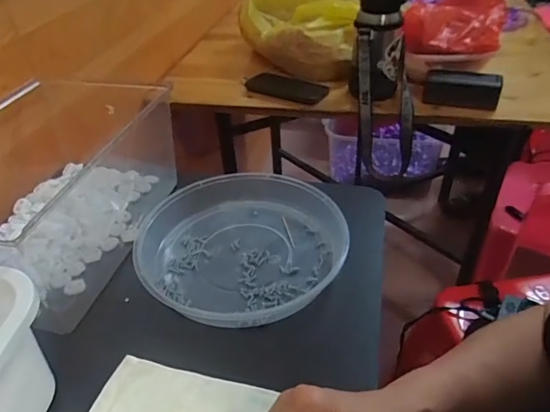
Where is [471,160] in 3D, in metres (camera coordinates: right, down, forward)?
(0.755, -0.176, 1.720)

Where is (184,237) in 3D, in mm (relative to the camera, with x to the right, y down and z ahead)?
(-112, 39, 550)

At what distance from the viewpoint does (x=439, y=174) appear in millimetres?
1761

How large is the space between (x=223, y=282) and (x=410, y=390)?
23.7 cm

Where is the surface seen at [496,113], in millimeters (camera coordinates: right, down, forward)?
(395, -164, 797)

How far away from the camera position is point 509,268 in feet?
4.037

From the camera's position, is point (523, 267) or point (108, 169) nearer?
point (108, 169)

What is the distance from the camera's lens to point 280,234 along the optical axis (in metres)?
0.554

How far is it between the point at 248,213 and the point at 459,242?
1332 millimetres

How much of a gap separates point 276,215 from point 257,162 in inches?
49.11

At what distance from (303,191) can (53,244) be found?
0.314m

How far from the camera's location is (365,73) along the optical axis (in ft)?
2.694

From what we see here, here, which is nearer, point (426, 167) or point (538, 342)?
point (538, 342)

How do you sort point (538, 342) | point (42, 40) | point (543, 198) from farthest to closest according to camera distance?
point (543, 198) → point (42, 40) → point (538, 342)

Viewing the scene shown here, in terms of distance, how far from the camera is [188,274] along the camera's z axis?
50.4cm

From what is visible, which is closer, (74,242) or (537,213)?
(74,242)

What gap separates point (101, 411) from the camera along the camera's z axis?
384 mm

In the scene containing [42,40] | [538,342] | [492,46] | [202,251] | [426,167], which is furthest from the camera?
[426,167]

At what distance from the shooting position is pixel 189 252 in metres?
0.532

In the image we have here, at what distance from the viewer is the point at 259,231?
1.838ft

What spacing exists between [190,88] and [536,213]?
0.848 metres

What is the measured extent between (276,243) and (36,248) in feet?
0.941

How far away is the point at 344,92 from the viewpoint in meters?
0.901
